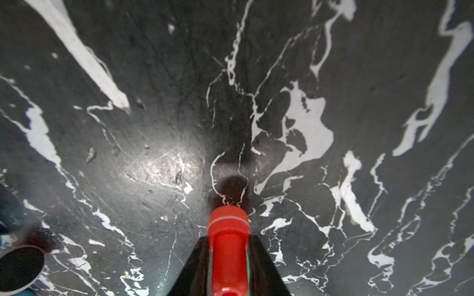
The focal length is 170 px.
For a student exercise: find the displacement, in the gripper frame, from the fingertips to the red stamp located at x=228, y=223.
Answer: Left 0.1 cm, then up 1.4 cm, then forward 0.1 cm
